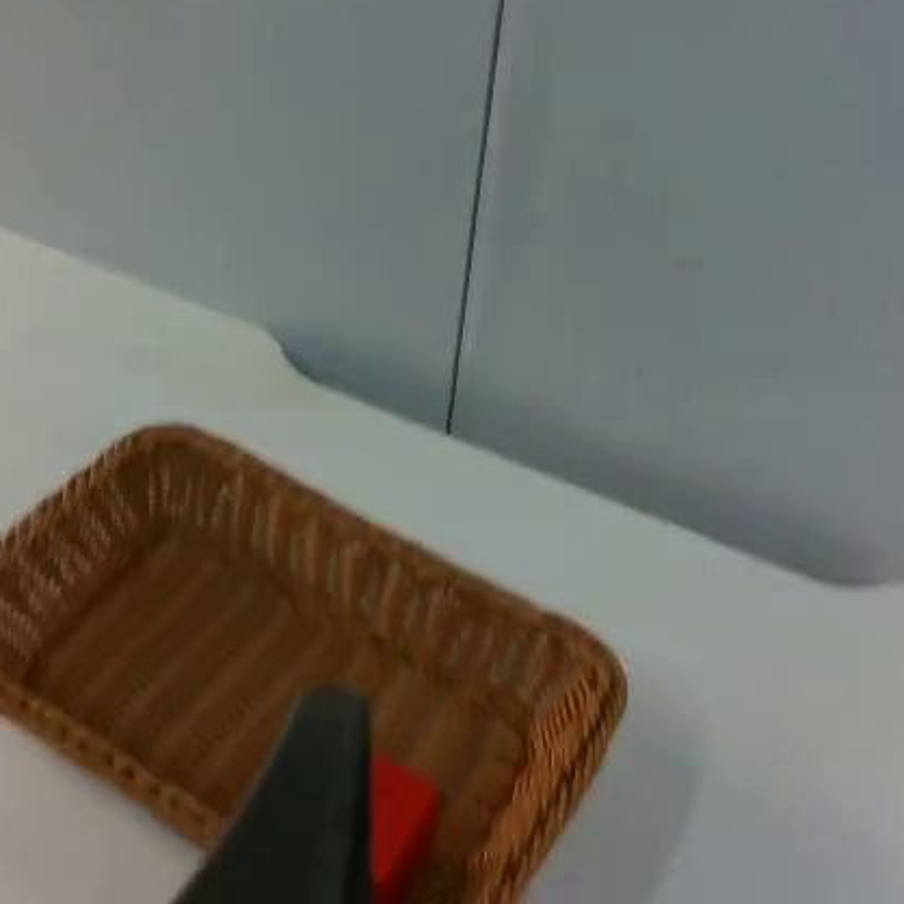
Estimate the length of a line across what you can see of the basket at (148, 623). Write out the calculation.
Actual span ≈ 30.0 cm
Edge pixels: (5, 534), (560, 825)
Span in pixels = sqrt((560 - 5)^2 + (825 - 534)^2) = 627 px
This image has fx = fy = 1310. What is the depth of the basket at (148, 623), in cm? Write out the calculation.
Distance = focal length * actual span / span in pixels = 1310 * 30.0 / 627 = 62.7 cm
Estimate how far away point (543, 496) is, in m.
0.78
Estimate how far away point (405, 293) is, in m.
0.80
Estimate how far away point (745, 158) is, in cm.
63.3
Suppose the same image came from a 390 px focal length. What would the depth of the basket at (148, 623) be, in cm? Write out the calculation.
Distance = focal length * actual span / span in pixels = 390 * 30.0 / 627 = 18.7 cm
